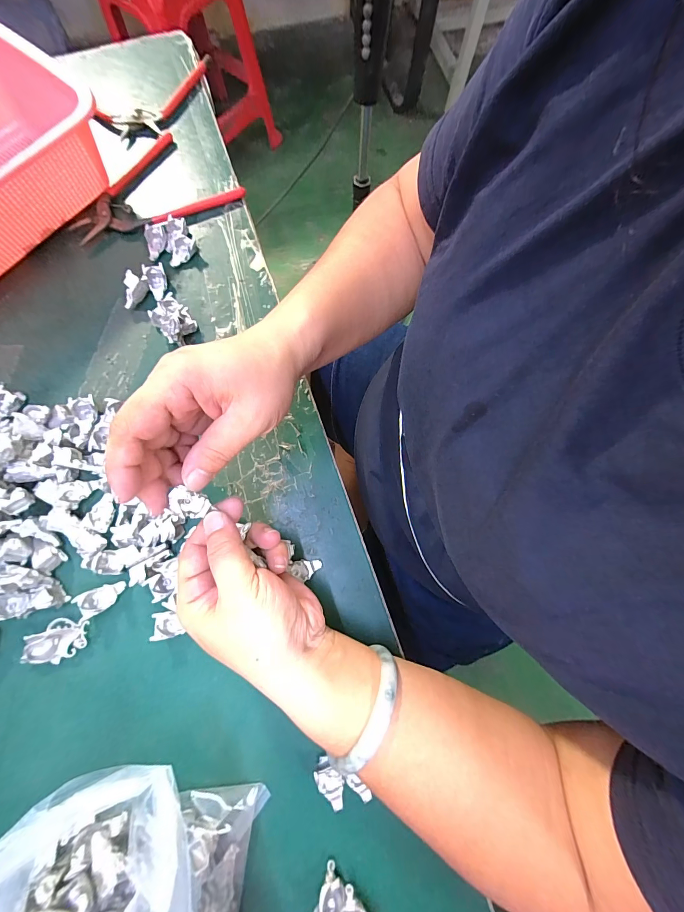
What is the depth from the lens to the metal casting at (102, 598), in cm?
25.4
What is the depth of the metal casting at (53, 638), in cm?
24.7
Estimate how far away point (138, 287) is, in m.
0.304
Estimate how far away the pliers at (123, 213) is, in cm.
34.8
